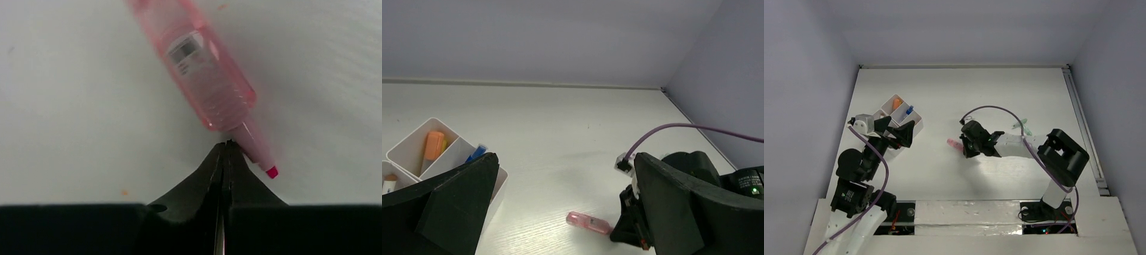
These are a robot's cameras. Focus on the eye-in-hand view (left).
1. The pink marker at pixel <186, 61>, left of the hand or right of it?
left
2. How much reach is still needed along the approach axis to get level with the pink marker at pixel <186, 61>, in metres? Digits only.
0.020
